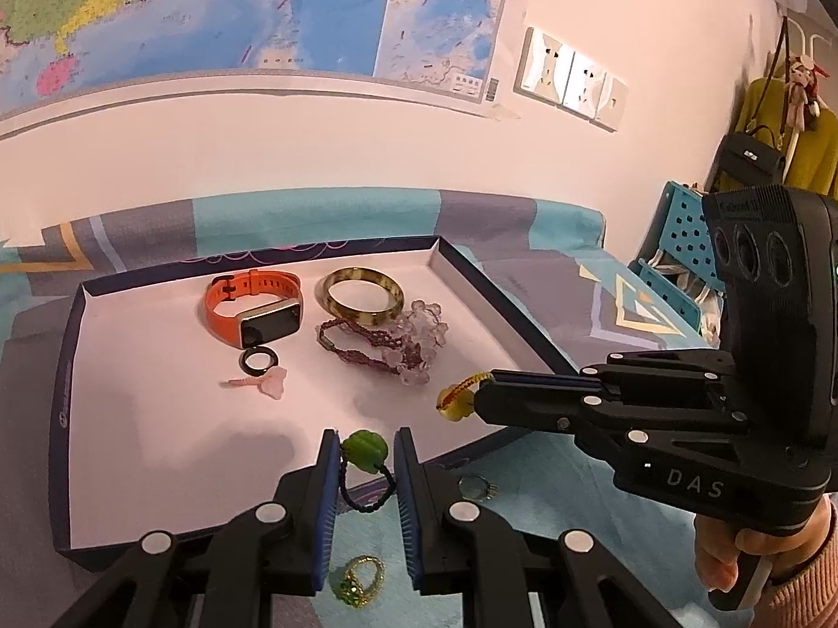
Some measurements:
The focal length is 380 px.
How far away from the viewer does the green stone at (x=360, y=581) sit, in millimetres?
143
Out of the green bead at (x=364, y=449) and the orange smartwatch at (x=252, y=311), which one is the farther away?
orange smartwatch
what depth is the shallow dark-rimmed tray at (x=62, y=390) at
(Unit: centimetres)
15.1
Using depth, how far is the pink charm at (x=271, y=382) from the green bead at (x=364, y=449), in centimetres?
10.2
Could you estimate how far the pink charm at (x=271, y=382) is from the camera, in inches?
8.2
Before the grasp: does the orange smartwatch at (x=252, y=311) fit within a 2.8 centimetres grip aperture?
No
